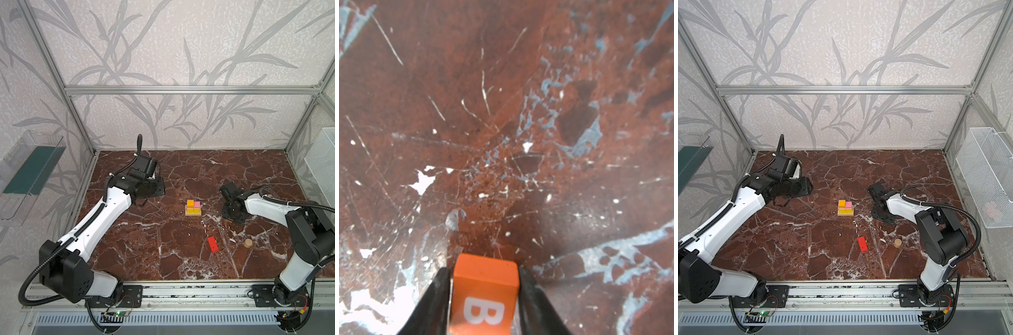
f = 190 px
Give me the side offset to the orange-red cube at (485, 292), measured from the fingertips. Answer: Right 0.3 centimeters.
